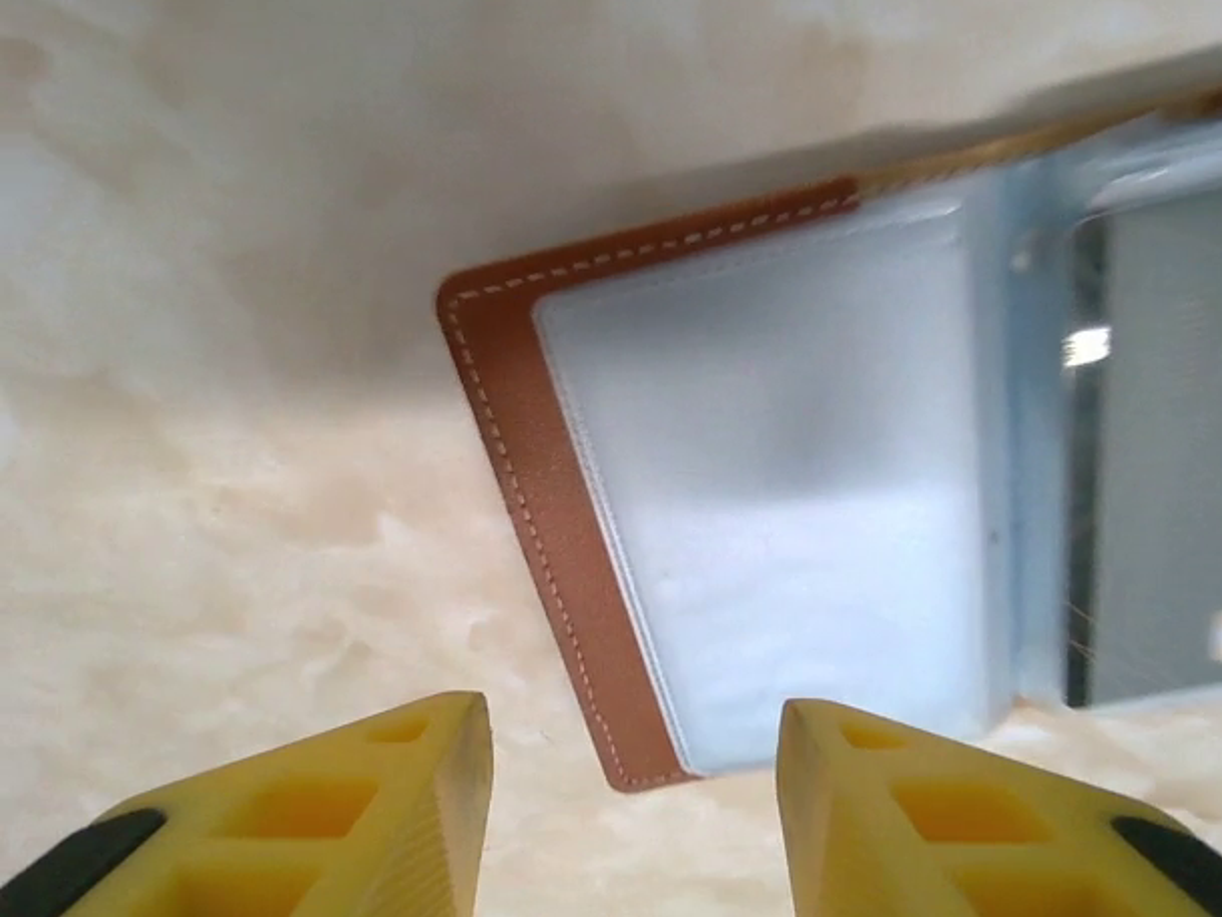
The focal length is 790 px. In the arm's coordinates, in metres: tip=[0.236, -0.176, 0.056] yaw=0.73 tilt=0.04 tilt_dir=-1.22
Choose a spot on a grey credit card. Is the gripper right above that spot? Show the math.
Grey credit card: pixel (1184, 480)
Spot straight below the gripper: (639, 559)
Offset right in the image ~ 0.078 m
Offset up in the image ~ 0.017 m
Image right, in the arm's axes = (cos(yaw), sin(yaw)) = (cos(0.73), sin(0.73)) = (0.745, 0.667)
Image up, in the arm's axes = (-sin(yaw), cos(yaw)) = (-0.667, 0.745)
Move = offset right * image right + offset up * image up = 0.078 * (0.745, 0.667) + 0.017 * (-0.667, 0.745) = (0.047, 0.065) m
Target = tip + move = (0.236, -0.176) + (0.047, 0.065) = (0.283, -0.111) m
Distance to move = sqrt(0.047**2 + 0.065**2) = 0.080 m
Lined up (within 0.02 m)? 0.080 >= 0.02, so no
